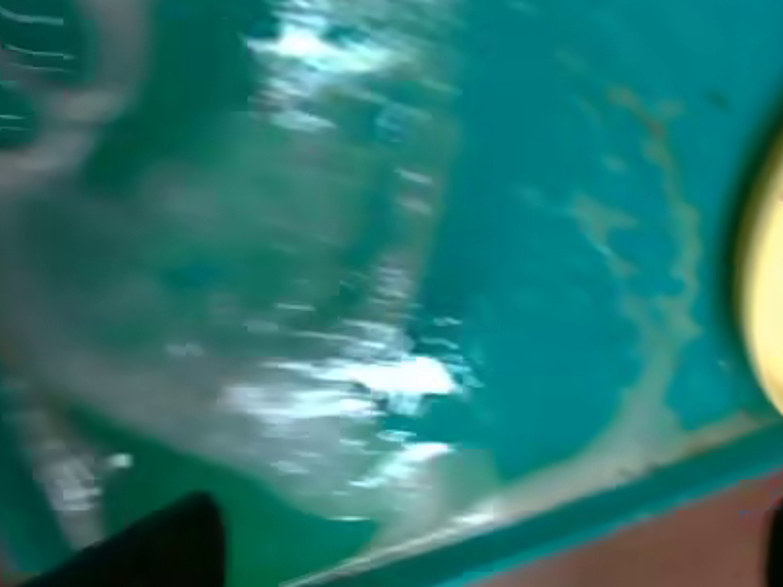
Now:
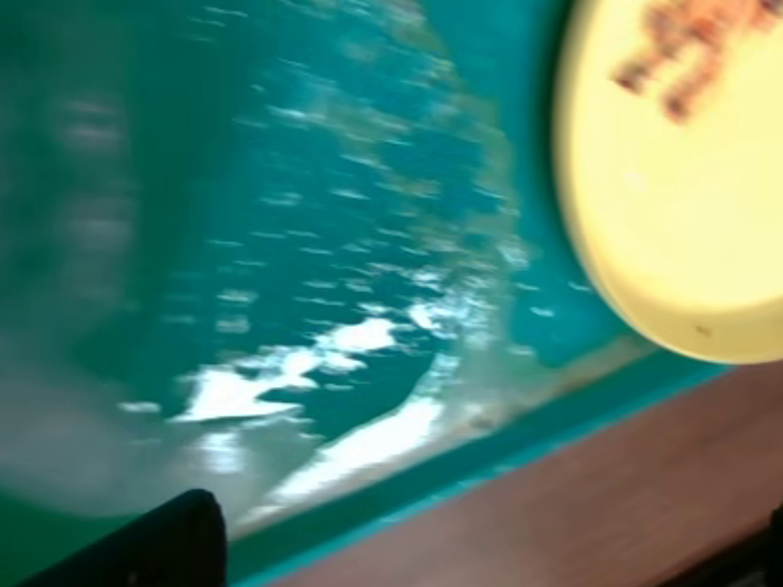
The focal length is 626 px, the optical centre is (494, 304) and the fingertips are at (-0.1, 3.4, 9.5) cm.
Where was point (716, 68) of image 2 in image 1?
out of view
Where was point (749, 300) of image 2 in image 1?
out of view
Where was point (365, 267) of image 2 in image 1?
[573, 329]
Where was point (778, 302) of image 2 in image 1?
out of view
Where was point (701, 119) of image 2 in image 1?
out of view
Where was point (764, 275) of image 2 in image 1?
out of view
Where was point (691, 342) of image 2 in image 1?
out of view
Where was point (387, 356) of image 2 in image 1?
[570, 407]
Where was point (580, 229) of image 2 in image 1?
[750, 314]
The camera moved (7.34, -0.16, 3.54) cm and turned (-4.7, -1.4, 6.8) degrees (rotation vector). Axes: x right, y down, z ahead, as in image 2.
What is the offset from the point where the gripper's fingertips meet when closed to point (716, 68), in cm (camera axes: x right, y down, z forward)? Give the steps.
In image 1: out of view, so can't triangulate
Depth by eye: about 20.5 cm
Right of the camera = (x - centre x) * depth / focal length = (716 - 494) * 20.5 / 626 = 7.3 cm
Down from the camera = (y - centre y) * depth / focal length = (68 - 304) * 20.5 / 626 = -7.7 cm
Offset = (right, down, depth) - fingertips = (7.3, -7.7, 20.5) - (-0.1, 3.4, 9.5) = (7.4, -11.1, 11.0) cm
Between the fingers? no
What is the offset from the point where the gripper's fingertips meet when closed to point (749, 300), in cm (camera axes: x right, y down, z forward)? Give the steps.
In image 1: out of view, so can't triangulate
Depth by eye: about 25.1 cm
Right of the camera = (x - centre x) * depth / focal length = (749 - 494) * 25.1 / 626 = 10.2 cm
Down from the camera = (y - centre y) * depth / focal length = (300 - 304) * 25.1 / 626 = -0.2 cm
Offset = (right, down, depth) - fingertips = (10.2, -0.2, 25.1) - (-0.1, 3.4, 9.5) = (10.3, -3.6, 15.6) cm
Between the fingers? no
